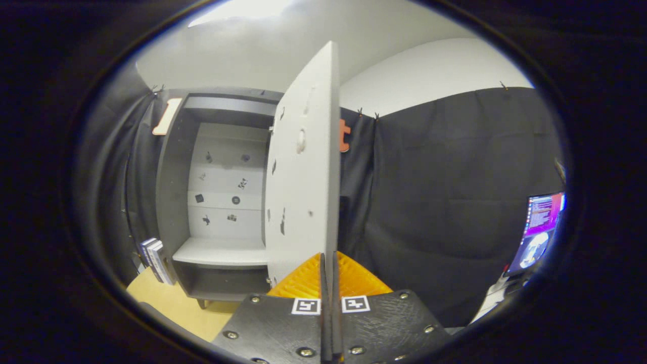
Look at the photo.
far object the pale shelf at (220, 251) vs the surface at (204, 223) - The surface at (204, 223)
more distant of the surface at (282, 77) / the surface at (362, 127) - The surface at (282, 77)
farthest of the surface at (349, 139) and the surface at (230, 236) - The surface at (349, 139)
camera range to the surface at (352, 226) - 119.7 cm
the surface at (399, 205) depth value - 97.5 cm
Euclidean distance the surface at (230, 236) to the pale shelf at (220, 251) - 17.7 cm
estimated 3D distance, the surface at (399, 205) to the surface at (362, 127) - 73.0 cm
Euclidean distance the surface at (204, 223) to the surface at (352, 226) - 97.4 cm
